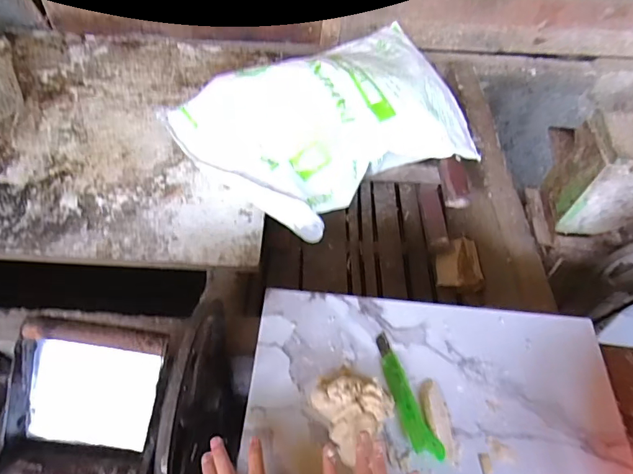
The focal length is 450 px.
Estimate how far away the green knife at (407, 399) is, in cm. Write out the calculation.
Edge pixels: (377, 335), (441, 460)
Physical size across the line of sight ≈ 18.7 cm
Size in the image = √((441 − 377)² + (460 − 335)²) = 140 px
Depth = focal length × physical size / size in the image = 450 × 18.7 / 140 = 60.1 cm
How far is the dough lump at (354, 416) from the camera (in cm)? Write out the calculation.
Edge pixels: (313, 388), (355, 464)
Physical size across the line of sight ≈ 10.9 cm
Size in the image = √((355 − 313)² + (464 − 388)²) = 87 px
Depth = focal length × physical size / size in the image = 450 × 10.9 / 87 = 56.4 cm
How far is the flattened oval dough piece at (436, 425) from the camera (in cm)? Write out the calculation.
Edge pixels: (424, 380), (454, 462)
Physical size across the line of sight ≈ 11.3 cm
Size in the image = √((454 − 424)² + (462 − 380)²) = 87 px
Depth = focal length × physical size / size in the image = 450 × 11.3 / 87 = 58.4 cm
